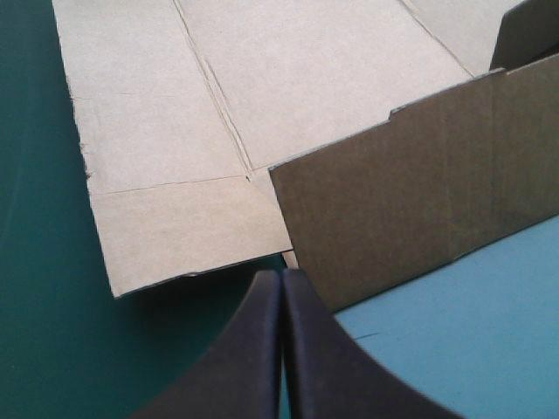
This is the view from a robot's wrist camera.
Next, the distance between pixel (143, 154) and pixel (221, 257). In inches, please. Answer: Close to 4.4 in.
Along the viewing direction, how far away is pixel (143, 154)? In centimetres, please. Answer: Maybe 30.7 cm.
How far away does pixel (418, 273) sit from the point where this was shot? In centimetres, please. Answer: I'd say 23.9 cm.
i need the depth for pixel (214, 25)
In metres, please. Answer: Around 0.373 m.
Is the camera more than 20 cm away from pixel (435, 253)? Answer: Yes
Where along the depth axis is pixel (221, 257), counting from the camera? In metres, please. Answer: About 0.241 m.
